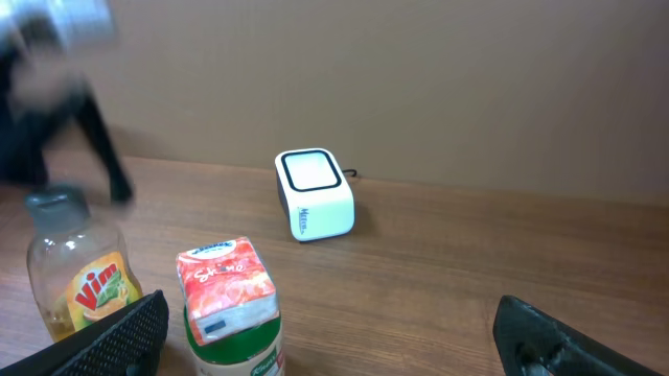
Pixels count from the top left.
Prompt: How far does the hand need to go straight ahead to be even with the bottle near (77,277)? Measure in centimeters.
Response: 10.9

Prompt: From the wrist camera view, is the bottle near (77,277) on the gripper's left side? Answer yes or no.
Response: yes

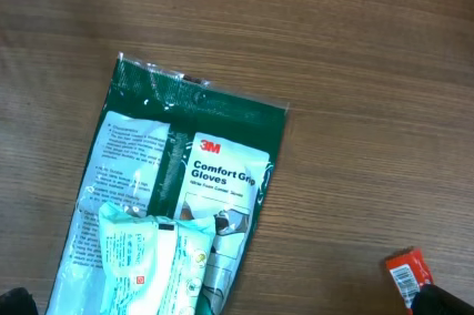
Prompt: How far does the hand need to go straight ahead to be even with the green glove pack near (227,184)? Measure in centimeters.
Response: 17.0

